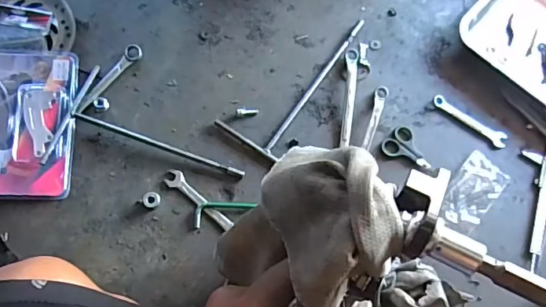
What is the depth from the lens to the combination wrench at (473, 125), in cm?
77.8
